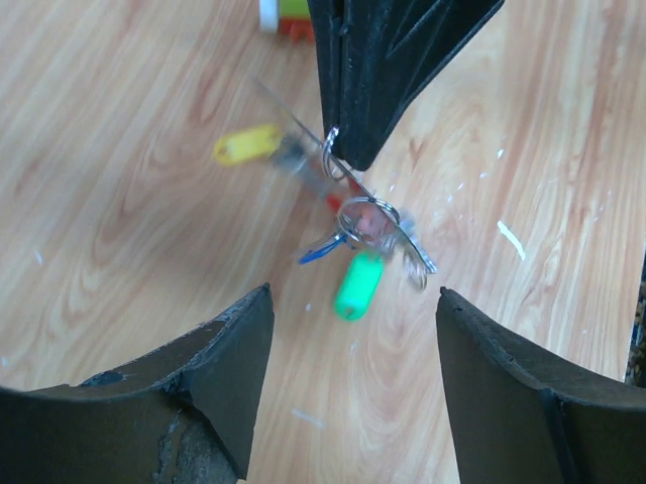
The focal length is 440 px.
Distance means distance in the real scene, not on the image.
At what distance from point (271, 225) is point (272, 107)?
9.2cm

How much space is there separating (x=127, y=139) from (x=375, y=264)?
0.638 ft

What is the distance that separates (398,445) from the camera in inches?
10.95

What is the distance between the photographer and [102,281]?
291 mm

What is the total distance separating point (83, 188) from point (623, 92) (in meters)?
0.441

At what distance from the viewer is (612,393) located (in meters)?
0.065

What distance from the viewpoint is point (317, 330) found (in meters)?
0.293

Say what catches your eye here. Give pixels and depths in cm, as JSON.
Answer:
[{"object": "yellow tag", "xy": [246, 143], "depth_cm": 32.1}, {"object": "green tag", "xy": [357, 284], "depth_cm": 29.2}]

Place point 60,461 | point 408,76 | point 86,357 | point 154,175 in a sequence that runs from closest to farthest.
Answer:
point 60,461
point 408,76
point 86,357
point 154,175

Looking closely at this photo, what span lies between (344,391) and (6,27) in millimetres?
351

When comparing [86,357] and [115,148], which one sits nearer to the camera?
[86,357]

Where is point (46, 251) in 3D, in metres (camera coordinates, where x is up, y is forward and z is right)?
(-0.006, 0.293, -0.176)

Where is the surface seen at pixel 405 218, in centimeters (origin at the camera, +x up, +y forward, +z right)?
(1.7, 31.8, 6.1)

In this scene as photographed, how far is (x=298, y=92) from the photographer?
0.337 metres

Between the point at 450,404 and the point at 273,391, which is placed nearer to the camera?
the point at 450,404

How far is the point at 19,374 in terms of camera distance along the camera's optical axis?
27.4 cm

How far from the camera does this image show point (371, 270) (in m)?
0.297

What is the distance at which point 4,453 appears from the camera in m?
0.042
